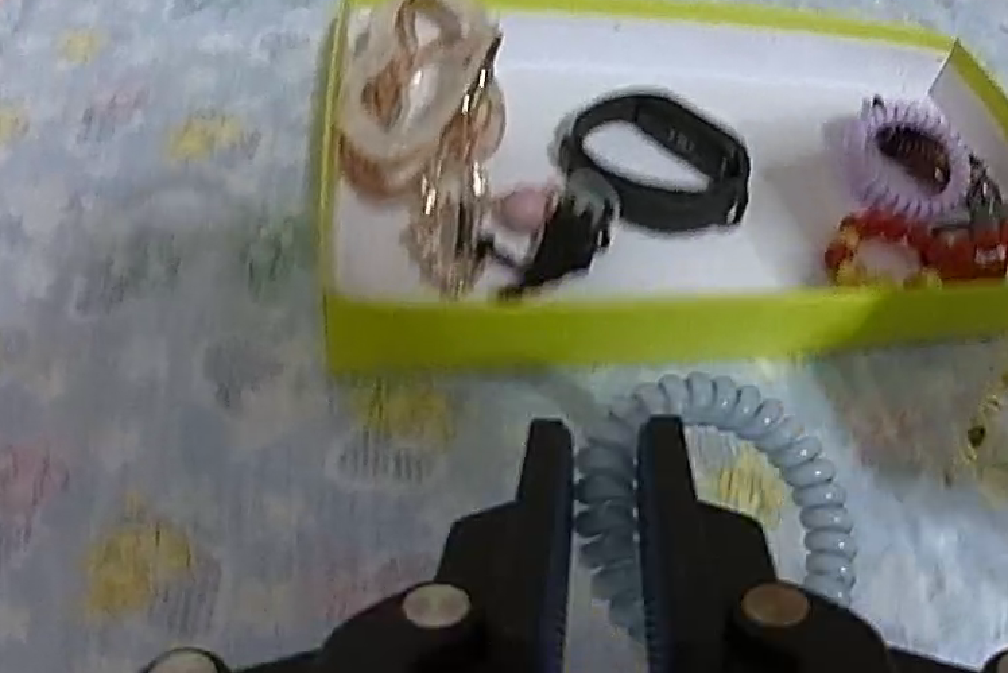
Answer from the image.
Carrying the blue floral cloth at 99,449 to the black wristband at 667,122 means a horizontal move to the right in the frame.
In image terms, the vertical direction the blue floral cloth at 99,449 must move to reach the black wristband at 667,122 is up.
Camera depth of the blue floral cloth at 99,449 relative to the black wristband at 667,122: closer.
